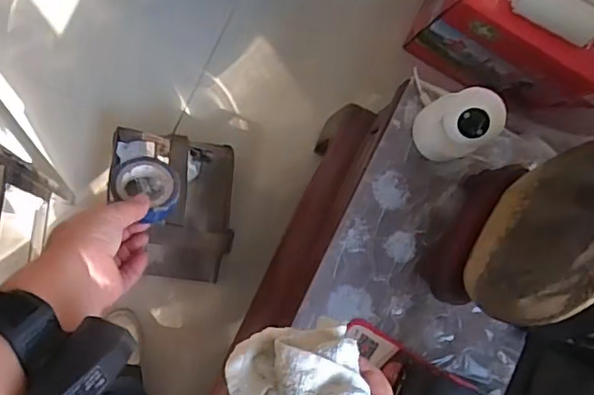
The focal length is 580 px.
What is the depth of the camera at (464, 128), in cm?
76.5
